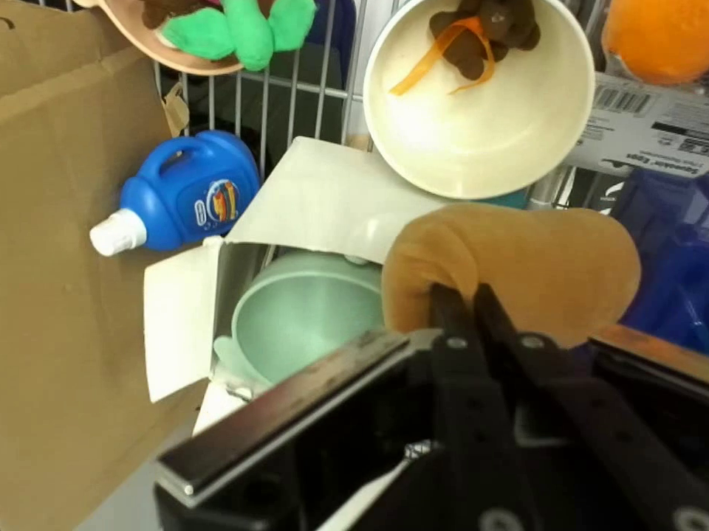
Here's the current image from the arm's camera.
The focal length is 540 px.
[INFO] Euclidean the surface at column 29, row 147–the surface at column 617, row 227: 29 cm
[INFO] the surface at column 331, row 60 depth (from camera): 36 cm
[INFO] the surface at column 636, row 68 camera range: 28 cm
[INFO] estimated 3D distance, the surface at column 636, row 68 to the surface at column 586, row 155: 7 cm
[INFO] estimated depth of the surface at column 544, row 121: 33 cm
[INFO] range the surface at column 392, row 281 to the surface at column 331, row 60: 24 cm
